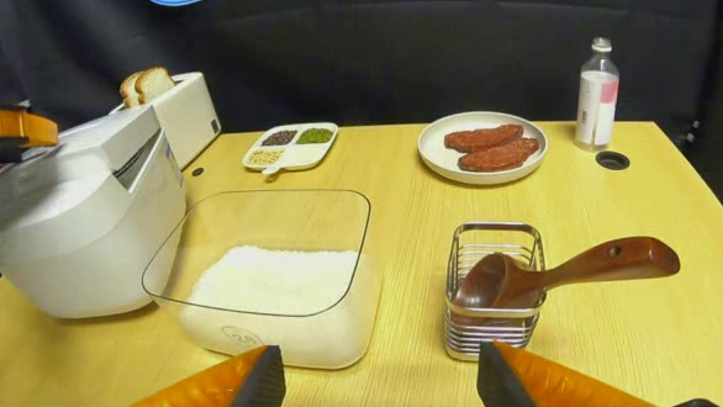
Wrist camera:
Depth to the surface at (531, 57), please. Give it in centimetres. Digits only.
68.5

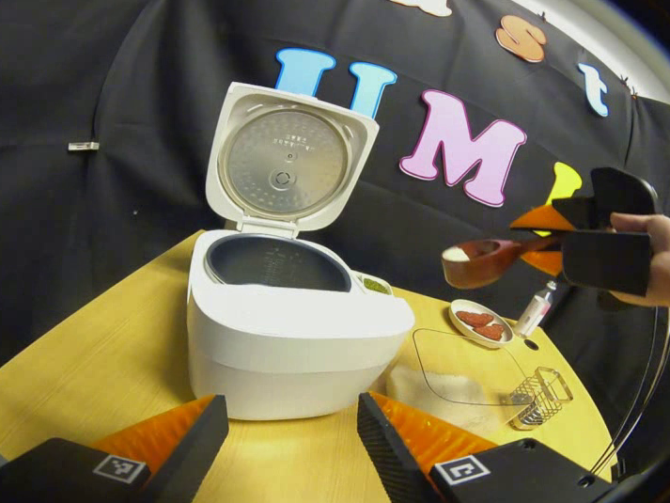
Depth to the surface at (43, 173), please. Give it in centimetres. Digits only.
46.0

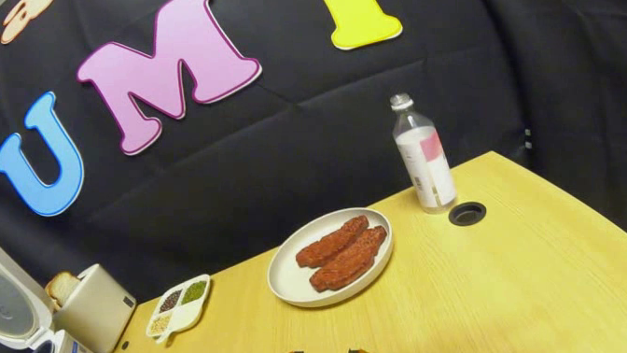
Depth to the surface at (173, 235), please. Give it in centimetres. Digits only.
64.2

